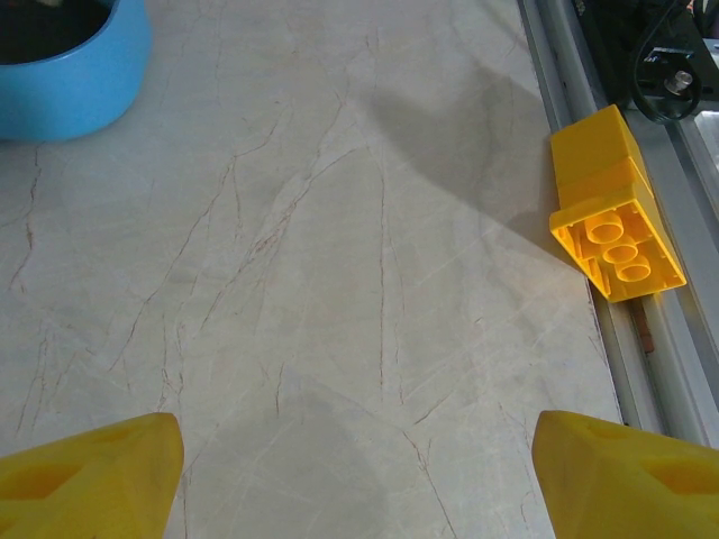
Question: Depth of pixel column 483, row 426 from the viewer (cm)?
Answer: About 16.3 cm.

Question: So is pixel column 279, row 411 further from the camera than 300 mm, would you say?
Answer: No.

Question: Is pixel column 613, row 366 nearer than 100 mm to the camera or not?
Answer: No.

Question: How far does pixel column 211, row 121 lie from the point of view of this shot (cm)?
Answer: About 21.3 cm.

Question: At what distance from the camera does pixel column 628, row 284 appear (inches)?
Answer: About 7.8 in.

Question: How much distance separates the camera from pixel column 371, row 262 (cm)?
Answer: About 18.9 cm.

